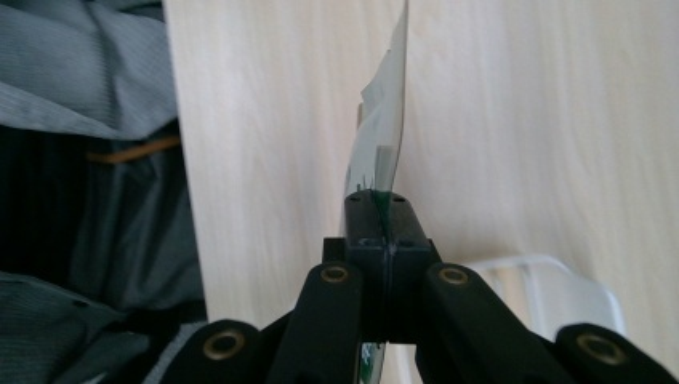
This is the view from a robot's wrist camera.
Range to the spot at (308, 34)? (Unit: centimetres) approx. 32.8 cm
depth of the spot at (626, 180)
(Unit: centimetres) approx. 31.8 cm
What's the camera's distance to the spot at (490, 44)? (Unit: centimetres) approx. 32.0 cm
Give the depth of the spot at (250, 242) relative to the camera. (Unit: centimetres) approx. 33.4 cm
